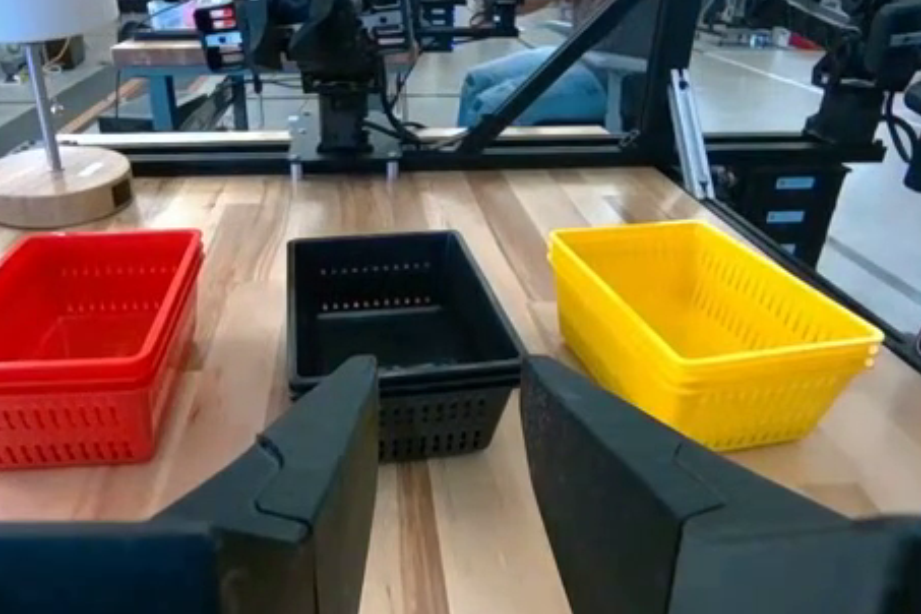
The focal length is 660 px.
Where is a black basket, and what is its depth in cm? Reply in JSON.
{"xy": [391, 299], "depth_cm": 47.8}
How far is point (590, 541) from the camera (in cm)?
7.8
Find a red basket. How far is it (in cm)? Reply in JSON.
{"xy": [39, 373], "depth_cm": 30.5}
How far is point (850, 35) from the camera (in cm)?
68.5
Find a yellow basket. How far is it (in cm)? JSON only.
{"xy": [757, 356], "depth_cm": 30.9}
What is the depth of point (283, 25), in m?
0.552
